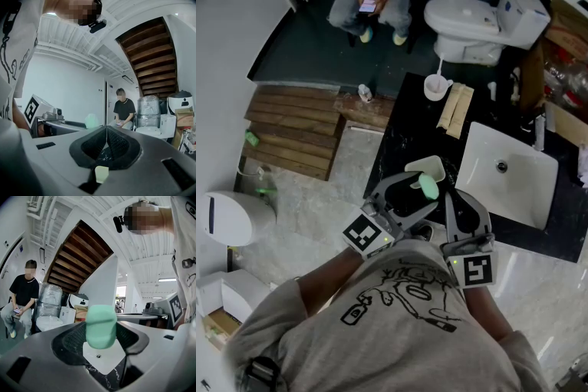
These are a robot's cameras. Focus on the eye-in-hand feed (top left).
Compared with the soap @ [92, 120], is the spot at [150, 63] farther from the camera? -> Yes.
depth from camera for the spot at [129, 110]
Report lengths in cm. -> 105 centimetres.
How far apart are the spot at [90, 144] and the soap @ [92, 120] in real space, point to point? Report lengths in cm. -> 6 centimetres.
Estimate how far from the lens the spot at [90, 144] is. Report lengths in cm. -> 6 centimetres.
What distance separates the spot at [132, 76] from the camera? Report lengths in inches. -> 118 inches.
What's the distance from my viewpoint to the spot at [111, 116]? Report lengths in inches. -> 103 inches.
